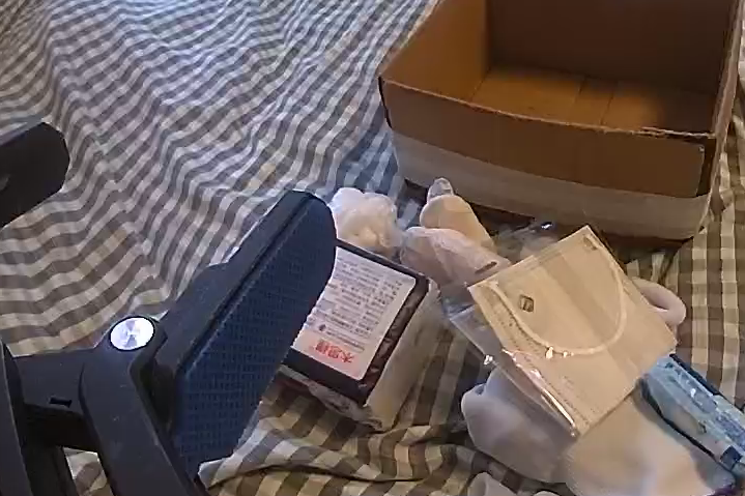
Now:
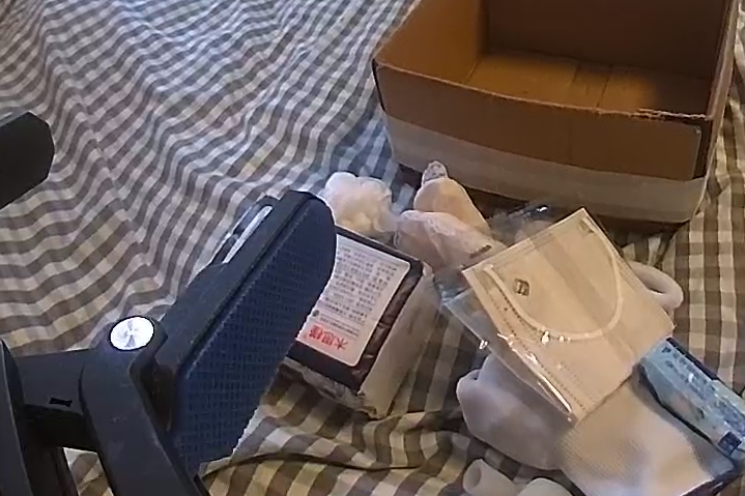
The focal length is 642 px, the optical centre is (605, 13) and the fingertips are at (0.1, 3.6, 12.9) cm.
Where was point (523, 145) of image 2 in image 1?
[529, 162]
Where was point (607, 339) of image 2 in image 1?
[611, 353]
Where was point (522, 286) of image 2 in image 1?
[527, 302]
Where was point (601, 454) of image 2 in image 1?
[604, 467]
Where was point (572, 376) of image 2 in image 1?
[576, 390]
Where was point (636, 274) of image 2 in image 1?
[640, 290]
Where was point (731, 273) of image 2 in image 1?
[733, 290]
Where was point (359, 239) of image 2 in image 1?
[363, 254]
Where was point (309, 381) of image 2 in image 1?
[314, 394]
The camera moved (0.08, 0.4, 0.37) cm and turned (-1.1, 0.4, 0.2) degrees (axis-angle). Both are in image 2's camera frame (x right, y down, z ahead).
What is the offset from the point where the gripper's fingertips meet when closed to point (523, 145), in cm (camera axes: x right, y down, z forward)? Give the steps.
Same point in image 1: (529, 162)
Lens distortion: small
Corrected for the turn = (529, 162) rotated by (1.1, -0.4, -0.2) degrees = (525, 149)
Parallax in y = 149 - 145 = 4 px, too small to triangulate
Depth ≈ 37.9 cm
Right of the camera = (x - centre x) × depth / focal length = (523 - 605) × 37.9 / 642 = -4.8 cm
Down from the camera = (y - centre y) × depth / focal length = (145 - 13) × 37.9 / 642 = 7.8 cm
From the fingertips = (right, down, depth) - fingertips = (-4.8, 7.8, 37.9) - (0.1, 3.6, 12.9) = (-4.9, 4.2, 25.0) cm
Between the fingers? no
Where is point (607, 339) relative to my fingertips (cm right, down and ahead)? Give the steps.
Same point in image 1: (611, 353)
Lens distortion: too large to triangulate
Depth ≈ 27.7 cm
Right of the camera ≈ 0.1 cm
Down from the camera ≈ 15.5 cm
From the fingertips = (right, down, depth) - fingertips = (0.1, 15.5, 27.7) - (0.1, 3.6, 12.9) = (0.0, 11.9, 14.8) cm
Between the fingers? no
